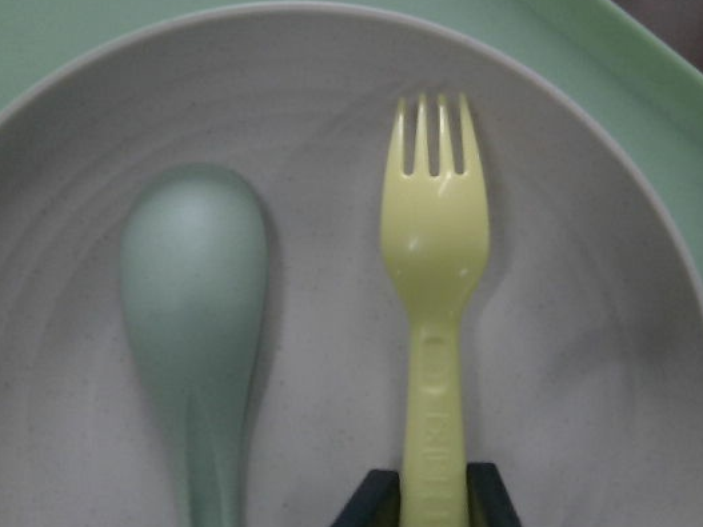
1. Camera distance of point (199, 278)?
148mm
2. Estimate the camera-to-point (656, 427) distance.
154mm
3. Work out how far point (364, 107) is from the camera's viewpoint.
167mm
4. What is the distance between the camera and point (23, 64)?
171mm
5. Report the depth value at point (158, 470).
158mm
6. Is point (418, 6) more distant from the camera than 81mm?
yes
